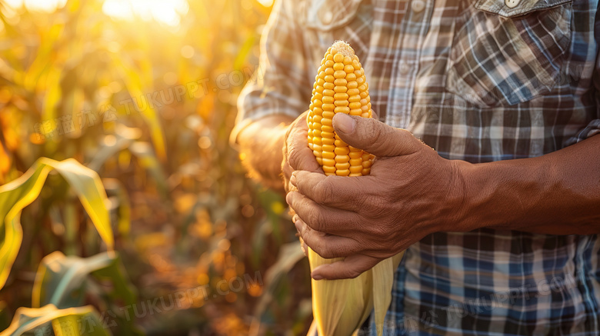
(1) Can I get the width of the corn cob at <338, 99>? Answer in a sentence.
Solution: I'd say 5.3 cm.
